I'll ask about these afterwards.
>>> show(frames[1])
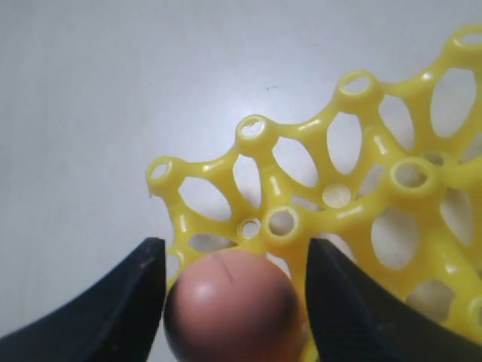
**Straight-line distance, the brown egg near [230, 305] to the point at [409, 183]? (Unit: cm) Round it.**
8

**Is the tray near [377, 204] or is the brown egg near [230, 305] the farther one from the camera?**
tray

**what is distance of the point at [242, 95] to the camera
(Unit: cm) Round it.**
24

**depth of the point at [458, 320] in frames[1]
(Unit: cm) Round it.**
11

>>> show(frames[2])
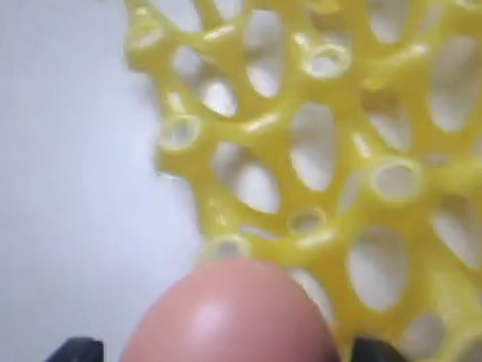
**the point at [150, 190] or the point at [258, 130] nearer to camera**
point at [258, 130]

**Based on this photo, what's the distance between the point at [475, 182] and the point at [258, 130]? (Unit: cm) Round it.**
7

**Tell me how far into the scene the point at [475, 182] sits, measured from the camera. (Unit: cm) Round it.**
19

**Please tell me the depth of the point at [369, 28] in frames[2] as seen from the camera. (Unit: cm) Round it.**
26

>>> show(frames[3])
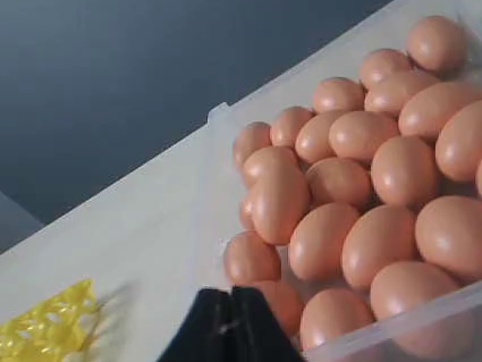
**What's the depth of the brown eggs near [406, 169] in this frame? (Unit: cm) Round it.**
35

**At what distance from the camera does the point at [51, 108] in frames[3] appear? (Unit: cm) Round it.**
105

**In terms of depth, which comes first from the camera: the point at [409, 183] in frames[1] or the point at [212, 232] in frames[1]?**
point at [409, 183] in frames[1]

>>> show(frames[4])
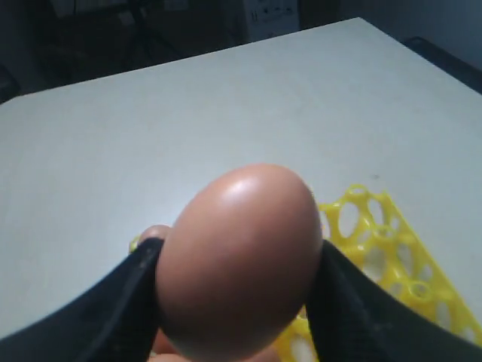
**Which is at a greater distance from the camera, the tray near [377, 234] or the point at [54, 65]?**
point at [54, 65]

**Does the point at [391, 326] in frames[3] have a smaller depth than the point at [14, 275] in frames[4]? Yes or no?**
Yes

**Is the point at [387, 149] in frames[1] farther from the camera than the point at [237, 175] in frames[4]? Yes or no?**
Yes

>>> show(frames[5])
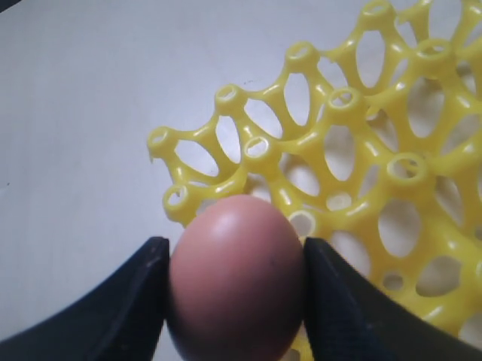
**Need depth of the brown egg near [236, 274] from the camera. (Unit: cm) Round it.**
10

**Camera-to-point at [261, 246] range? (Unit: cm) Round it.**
10

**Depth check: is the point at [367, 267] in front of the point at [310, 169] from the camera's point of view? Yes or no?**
Yes

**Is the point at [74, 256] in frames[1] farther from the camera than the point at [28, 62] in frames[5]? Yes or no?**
No

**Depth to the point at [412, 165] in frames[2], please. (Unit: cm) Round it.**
19

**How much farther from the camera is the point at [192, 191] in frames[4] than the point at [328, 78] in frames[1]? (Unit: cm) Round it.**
19

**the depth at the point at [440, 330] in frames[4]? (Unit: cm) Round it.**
7

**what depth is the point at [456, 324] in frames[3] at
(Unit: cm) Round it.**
25

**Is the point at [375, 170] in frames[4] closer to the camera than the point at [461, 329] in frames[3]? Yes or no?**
No

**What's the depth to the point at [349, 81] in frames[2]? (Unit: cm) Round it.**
21

